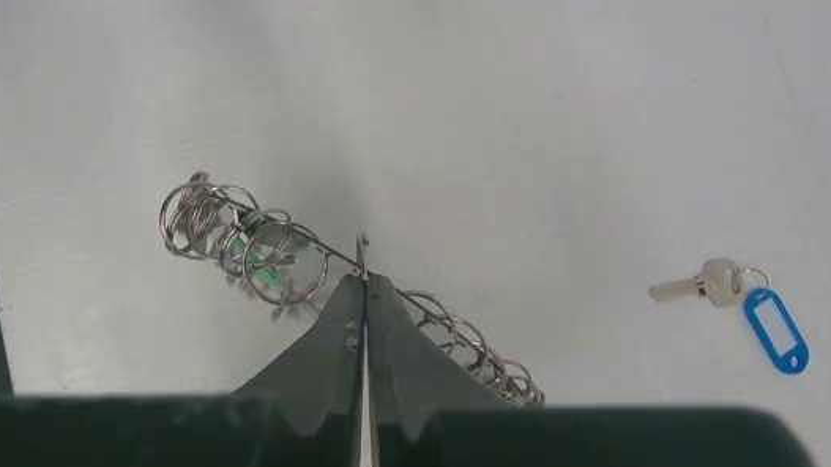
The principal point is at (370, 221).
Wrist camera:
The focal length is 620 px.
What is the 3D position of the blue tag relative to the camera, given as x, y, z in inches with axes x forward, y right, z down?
(12.9, 8.7, 2.5)

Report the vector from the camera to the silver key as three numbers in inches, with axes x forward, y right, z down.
(12.9, 7.3, 1.3)

